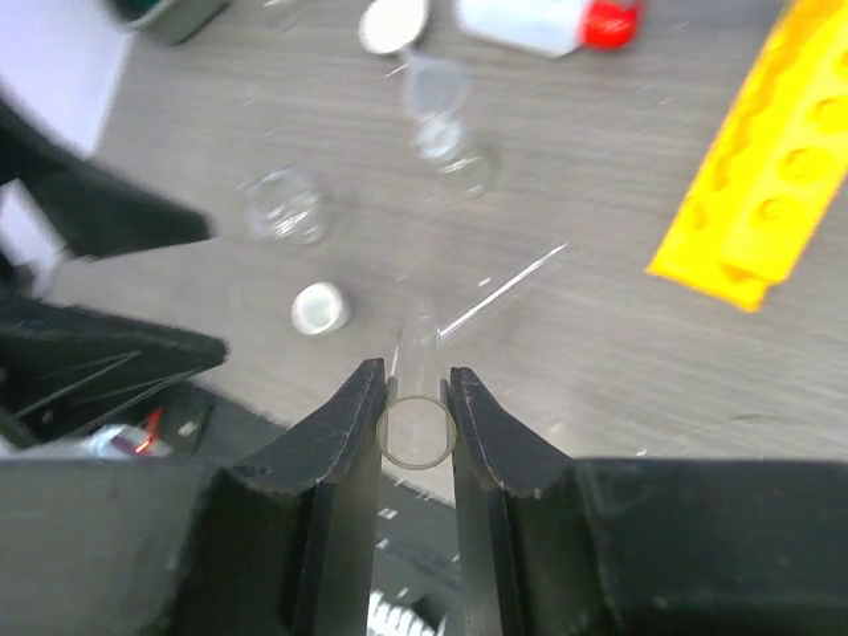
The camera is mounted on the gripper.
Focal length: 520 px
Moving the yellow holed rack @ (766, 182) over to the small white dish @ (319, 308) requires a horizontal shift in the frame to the left.
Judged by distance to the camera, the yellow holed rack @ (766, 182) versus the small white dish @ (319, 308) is closer.
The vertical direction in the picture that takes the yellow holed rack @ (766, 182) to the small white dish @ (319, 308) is down.
